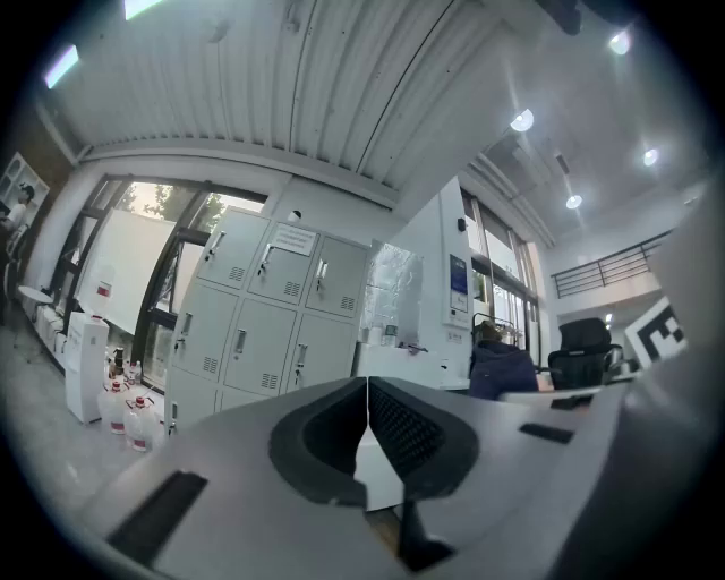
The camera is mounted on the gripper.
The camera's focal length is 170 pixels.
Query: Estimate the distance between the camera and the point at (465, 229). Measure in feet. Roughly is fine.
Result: 7 feet
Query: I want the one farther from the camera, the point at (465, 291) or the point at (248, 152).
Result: the point at (465, 291)
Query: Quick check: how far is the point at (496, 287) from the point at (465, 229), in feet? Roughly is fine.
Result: 5 feet
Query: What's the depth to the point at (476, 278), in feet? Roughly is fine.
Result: 8 feet
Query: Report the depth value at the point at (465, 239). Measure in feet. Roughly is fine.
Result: 7 feet
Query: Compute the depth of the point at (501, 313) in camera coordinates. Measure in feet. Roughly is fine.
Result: 8 feet
